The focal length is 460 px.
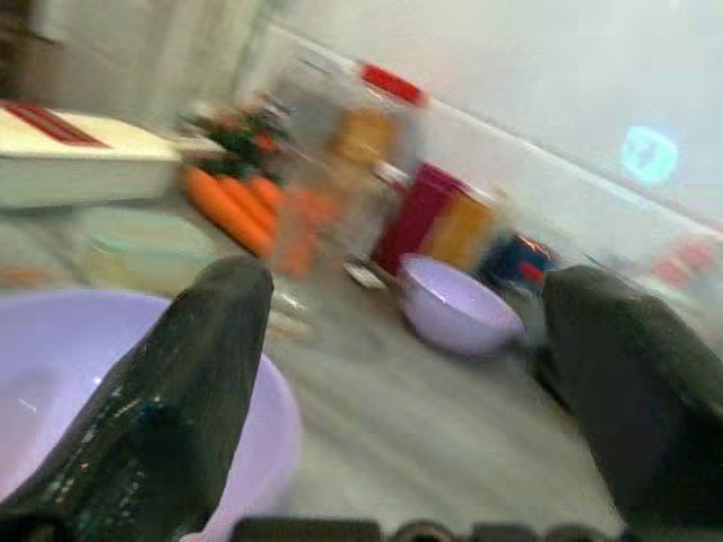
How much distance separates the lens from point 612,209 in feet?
1.91

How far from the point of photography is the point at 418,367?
426mm

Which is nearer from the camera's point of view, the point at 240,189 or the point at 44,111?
the point at 44,111

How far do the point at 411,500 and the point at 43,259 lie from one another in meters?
0.30

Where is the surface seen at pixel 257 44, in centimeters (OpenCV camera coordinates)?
(-19.4, -40.2, 83.4)

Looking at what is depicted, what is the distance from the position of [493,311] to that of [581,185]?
0.23 meters

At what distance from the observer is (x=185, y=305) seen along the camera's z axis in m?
0.07

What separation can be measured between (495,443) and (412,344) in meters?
0.13

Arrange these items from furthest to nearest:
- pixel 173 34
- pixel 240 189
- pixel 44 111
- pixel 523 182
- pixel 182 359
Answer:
1. pixel 173 34
2. pixel 523 182
3. pixel 240 189
4. pixel 44 111
5. pixel 182 359

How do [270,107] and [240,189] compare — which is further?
[270,107]

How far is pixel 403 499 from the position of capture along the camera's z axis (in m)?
0.27

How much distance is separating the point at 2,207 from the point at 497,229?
1.614 feet

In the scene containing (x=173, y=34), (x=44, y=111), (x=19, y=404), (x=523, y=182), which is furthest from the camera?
(x=173, y=34)

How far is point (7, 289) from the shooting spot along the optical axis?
0.919ft

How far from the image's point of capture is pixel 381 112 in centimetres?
62.4

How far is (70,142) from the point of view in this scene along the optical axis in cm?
38.2

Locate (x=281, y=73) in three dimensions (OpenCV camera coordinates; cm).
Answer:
(-15.1, -35.4, 84.8)

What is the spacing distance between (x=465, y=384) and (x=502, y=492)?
12.8 cm

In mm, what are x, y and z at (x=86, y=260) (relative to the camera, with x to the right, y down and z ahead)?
(-188, -3, 310)

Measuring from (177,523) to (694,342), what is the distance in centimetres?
7.9

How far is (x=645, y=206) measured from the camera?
56.5 centimetres

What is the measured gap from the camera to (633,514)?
2.81 inches
